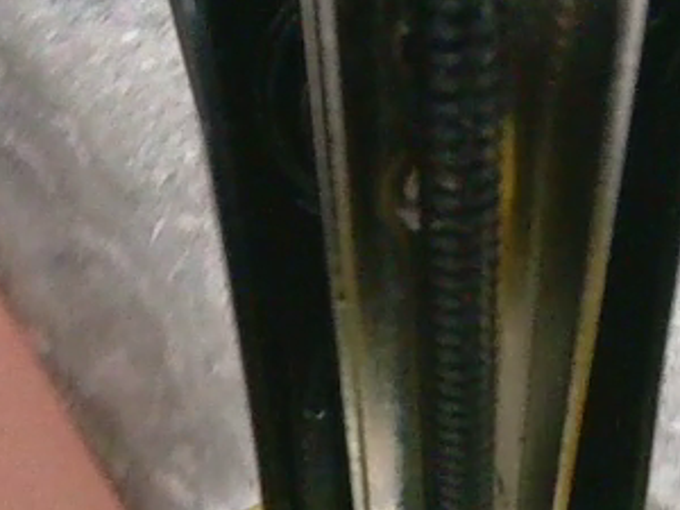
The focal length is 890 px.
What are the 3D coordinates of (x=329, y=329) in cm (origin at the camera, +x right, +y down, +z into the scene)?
(-0.1, 0.5, 5.9)

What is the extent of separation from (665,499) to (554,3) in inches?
4.72

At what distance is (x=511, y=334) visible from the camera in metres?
0.06

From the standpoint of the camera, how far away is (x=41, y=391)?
0.477ft

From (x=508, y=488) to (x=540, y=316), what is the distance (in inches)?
0.53

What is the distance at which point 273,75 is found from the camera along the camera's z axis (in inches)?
2.04

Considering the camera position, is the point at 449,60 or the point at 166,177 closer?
the point at 449,60

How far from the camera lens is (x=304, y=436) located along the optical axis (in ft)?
0.20

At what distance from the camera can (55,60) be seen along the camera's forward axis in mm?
141

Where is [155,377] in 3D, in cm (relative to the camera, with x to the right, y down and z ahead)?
(-3.0, 2.0, 15.0)

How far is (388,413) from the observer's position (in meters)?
0.06

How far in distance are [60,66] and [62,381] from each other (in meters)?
0.05

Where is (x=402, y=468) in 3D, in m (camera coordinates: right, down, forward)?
(0.004, 0.015, 0.062)

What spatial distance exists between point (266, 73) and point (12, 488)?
0.09 meters

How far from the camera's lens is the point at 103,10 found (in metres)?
0.14

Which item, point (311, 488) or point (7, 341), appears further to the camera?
point (7, 341)

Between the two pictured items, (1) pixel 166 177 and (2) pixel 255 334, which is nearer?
(2) pixel 255 334

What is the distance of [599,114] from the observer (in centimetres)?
5.0

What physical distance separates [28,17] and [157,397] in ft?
0.21

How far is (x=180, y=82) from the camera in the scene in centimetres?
14.0
